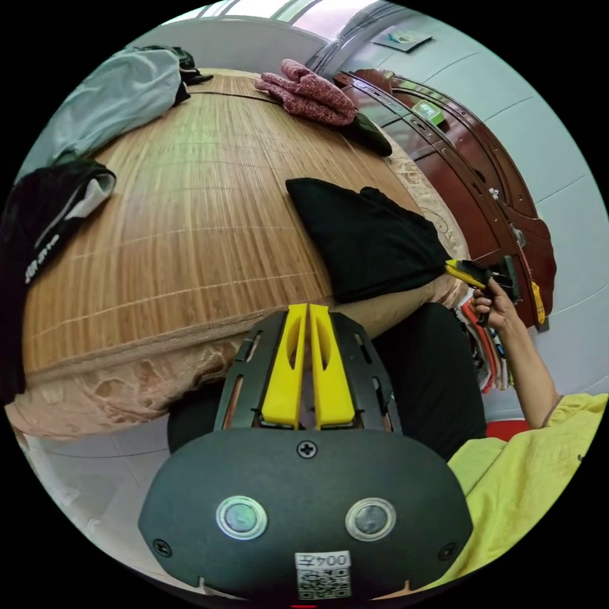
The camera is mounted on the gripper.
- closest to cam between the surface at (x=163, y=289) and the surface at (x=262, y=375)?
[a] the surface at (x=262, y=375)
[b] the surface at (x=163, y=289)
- a
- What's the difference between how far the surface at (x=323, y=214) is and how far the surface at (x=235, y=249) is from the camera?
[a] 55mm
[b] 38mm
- a
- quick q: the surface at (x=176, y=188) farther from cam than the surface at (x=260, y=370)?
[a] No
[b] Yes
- b
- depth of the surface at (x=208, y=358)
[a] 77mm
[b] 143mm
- b
